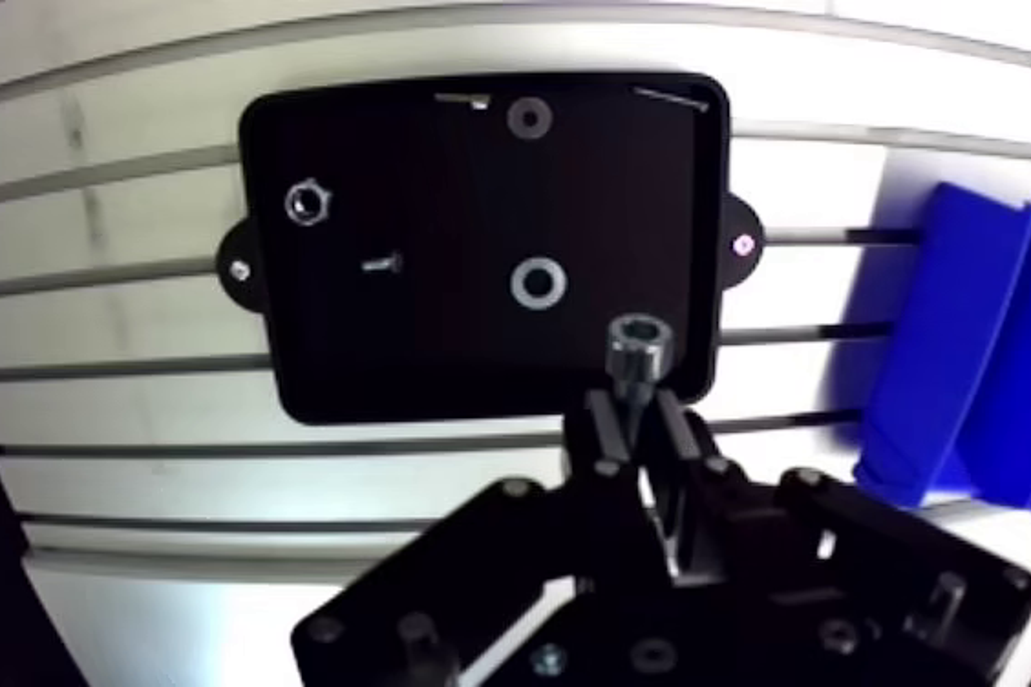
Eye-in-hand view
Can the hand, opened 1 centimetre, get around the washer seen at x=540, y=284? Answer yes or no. no
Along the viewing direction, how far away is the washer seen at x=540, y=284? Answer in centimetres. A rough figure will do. 30 centimetres
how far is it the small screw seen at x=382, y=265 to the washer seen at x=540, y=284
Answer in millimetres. 68 millimetres
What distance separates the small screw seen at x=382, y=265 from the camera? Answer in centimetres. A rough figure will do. 29 centimetres
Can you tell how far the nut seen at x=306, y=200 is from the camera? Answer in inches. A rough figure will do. 11 inches
